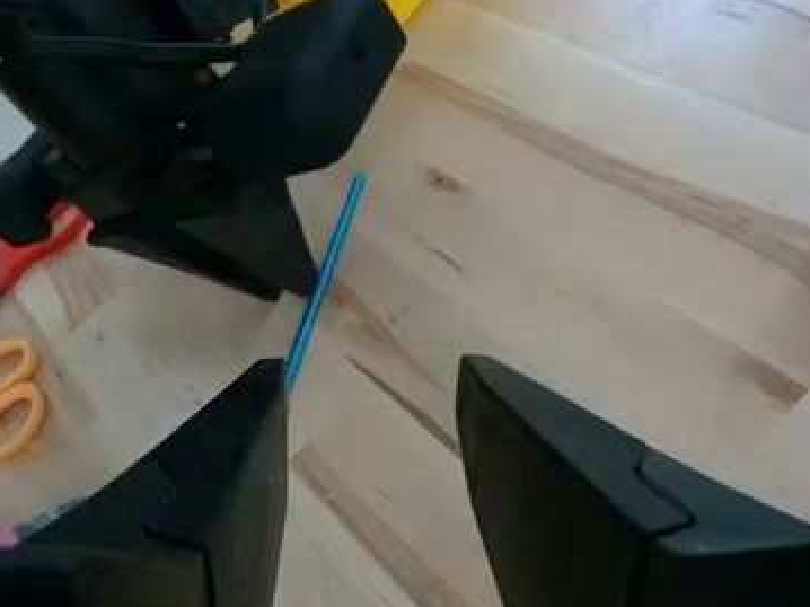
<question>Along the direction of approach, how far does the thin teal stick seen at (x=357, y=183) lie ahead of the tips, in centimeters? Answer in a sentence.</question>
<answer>The axial distance from the jaws to the thin teal stick seen at (x=357, y=183) is 22.8 centimeters.</answer>
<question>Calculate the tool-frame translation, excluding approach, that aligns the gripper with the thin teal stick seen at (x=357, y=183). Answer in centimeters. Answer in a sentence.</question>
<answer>The sideways and vertical offset from the gripper's axis to the thin teal stick seen at (x=357, y=183) is 0.7 centimeters to the right and 2.4 centimeters down.</answer>
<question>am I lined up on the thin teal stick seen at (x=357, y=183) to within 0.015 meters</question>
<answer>Nope.</answer>
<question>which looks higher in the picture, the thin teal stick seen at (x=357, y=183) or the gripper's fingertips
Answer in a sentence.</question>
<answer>The thin teal stick seen at (x=357, y=183) is higher in the picture.</answer>
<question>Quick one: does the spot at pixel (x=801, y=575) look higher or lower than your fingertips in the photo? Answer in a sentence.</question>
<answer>In the photo, the spot at pixel (x=801, y=575) appears lower than the fingertips.</answer>
